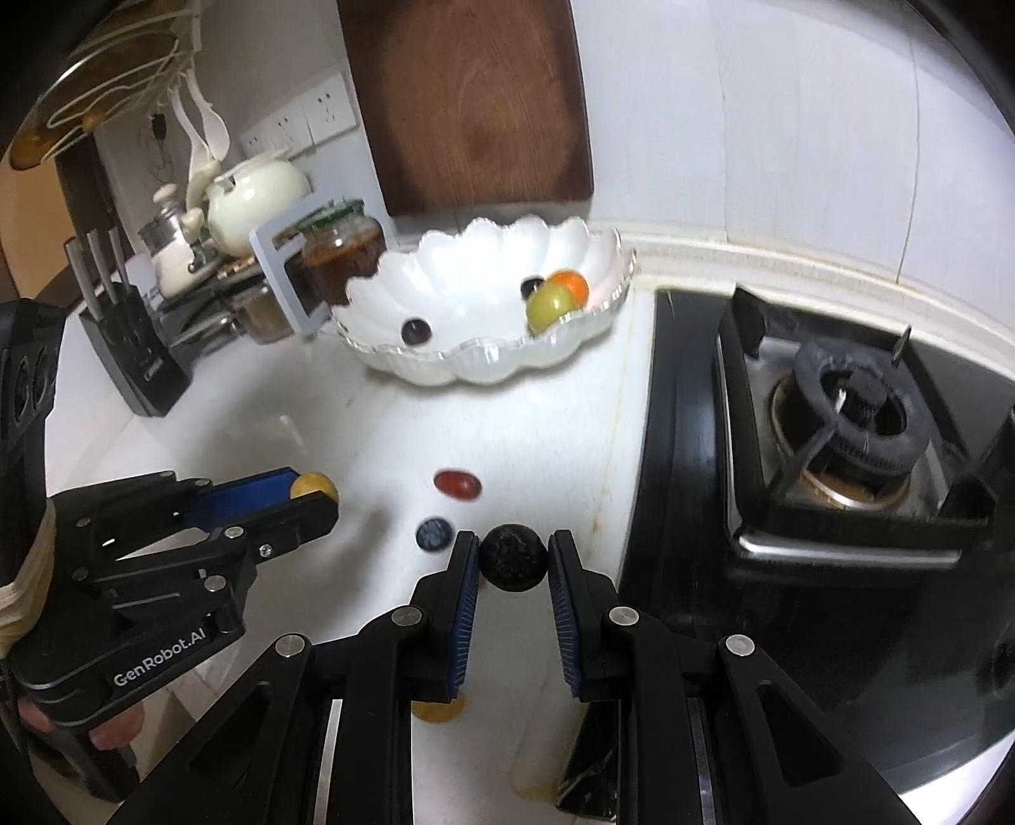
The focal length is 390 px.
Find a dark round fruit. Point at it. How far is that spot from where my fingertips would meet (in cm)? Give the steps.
Where the fingertips would meet: pixel (516, 544), depth ≈ 12.9 cm
Dark round fruit: pixel (512, 557), depth ≈ 11.6 cm
Forward = object depth - fingertip depth = 11.6 - 12.9 = -1.3 cm
Right of the fingertips ≈ -0.1 cm
Down from the fingertips ≈ 0.0 cm
Straight-line distance = √(forward² + right² + down²) = √((-1.3)² + (-0.1)² + 0.0²) = 1.3 cm
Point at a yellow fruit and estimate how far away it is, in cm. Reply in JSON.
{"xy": [435, 712], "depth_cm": 14.5}
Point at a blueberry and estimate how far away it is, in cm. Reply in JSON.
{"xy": [435, 535], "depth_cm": 21.6}
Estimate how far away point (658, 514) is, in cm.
20.9
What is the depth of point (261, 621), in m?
0.20
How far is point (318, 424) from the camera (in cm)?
32.6
